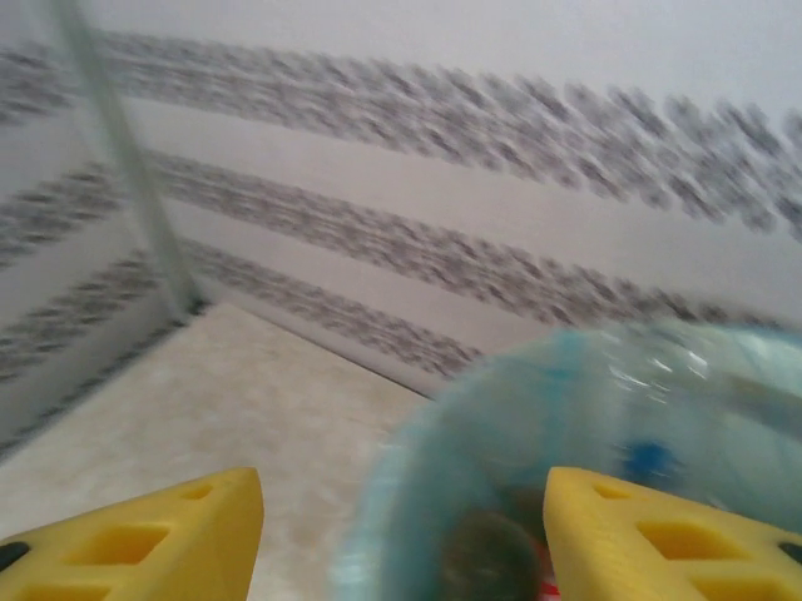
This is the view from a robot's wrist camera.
On the horizontal axis of the image, the gripper is positioned relative to the blue cap near 649,461 on the left.
the way the blurred liner near 564,401 has to move sideways to be horizontally centred in the shot: left.
